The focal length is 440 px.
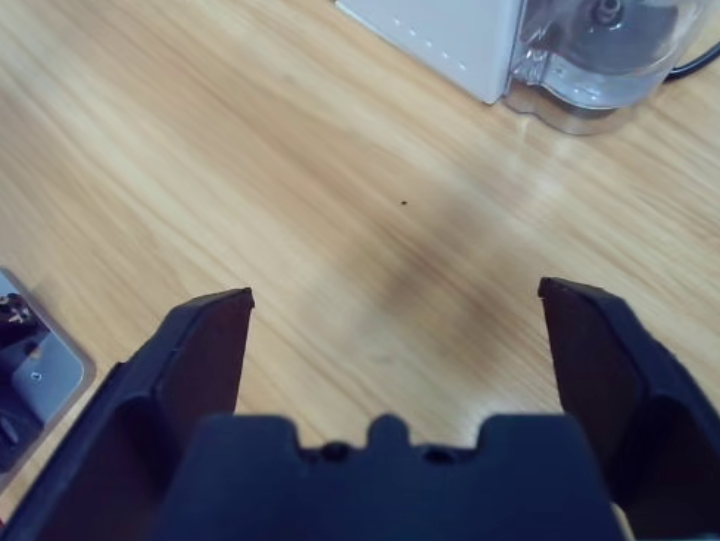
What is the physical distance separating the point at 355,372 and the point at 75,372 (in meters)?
0.169

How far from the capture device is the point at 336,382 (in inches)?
9.46

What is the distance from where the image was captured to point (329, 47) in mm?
293

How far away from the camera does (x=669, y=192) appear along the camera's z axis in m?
0.230

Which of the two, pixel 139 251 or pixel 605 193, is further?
pixel 139 251

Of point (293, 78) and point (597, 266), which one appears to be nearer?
point (597, 266)

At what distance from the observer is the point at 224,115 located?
0.970 feet

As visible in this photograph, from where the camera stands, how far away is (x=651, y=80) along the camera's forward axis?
0.210 m

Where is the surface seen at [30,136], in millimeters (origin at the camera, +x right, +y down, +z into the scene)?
(-228, -92, 323)

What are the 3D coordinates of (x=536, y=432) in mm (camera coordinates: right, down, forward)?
(23, 21, 54)

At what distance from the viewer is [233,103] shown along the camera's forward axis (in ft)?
0.973

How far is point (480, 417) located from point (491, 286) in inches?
2.79

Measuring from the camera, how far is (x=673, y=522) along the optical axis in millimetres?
64

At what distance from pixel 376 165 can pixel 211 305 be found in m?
0.186

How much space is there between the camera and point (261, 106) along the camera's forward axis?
0.292 meters

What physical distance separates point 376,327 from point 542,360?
3.58 inches

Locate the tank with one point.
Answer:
(610, 27)

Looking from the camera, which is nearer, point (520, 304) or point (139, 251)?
point (520, 304)
